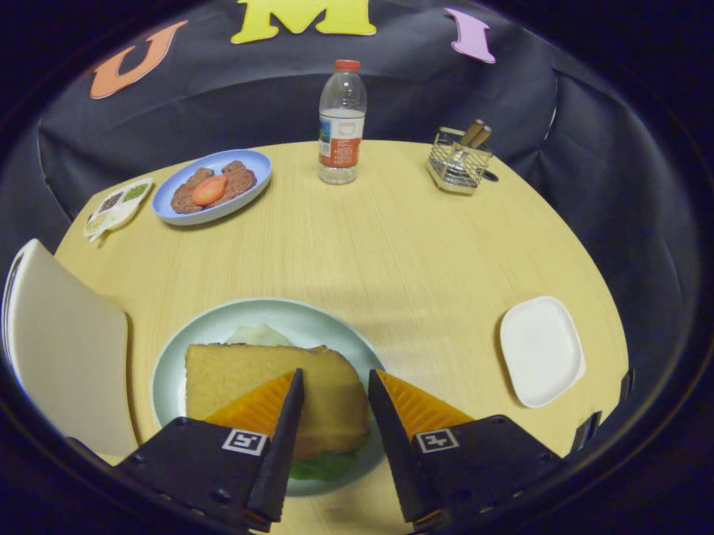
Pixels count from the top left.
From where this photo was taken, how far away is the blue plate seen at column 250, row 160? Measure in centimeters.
35.9 cm

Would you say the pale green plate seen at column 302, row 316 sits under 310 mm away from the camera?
Yes

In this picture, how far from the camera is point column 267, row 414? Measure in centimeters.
8.4 cm

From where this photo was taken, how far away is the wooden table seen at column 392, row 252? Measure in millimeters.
278 mm

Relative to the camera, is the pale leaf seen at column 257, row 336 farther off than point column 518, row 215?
No

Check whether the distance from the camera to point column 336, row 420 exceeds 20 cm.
No

